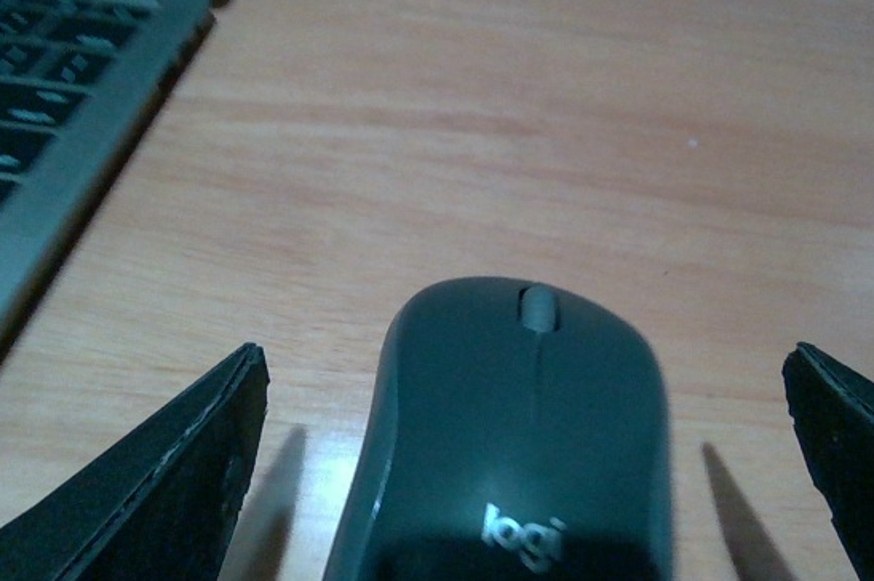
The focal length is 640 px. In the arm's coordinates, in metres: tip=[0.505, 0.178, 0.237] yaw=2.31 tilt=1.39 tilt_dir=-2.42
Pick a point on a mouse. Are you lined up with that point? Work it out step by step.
Mouse: pixel (510, 458)
Where the gripper would land if it went straight down: (512, 393)
Gap right in the image ≈ -0.002 m
Gap up in the image ≈ -0.012 m
Image right, in the arm's axes = (cos(yaw), sin(yaw)) = (cos(2.31), sin(2.31)) = (-0.674, 0.739)
Image up, in the arm's axes = (-sin(yaw), cos(yaw)) = (-0.739, -0.674)
Move = gap right · image right + gap up · image up = -0.002 · (-0.674, 0.739) + (-0.012) · (-0.739, -0.674) = (0.010, 0.007) m
New position = tip + move = (0.505, 0.178) + (0.010, 0.007) = (0.515, 0.185) m
Length of the move = √(0.010² + 0.007²) = 0.012 m
Lined up (within 0.02 m)? 0.012 < 0.02, so yes
